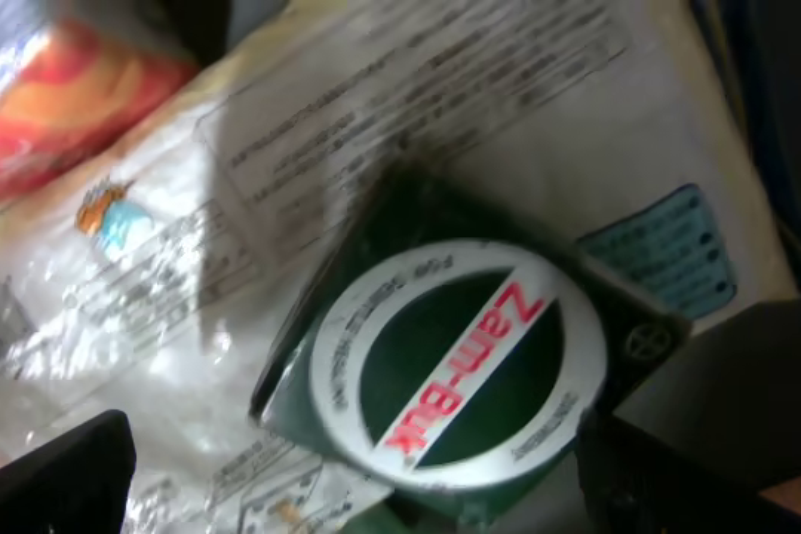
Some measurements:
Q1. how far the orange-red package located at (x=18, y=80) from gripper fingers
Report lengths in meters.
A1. Approximately 0.087 metres.

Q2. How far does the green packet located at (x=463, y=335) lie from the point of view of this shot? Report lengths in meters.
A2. Approximately 0.086 metres.

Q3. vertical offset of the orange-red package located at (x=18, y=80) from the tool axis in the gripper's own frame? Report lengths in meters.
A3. 0.065 metres up.

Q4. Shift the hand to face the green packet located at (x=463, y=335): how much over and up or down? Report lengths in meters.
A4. 0.021 metres to the right, 0.023 metres up.

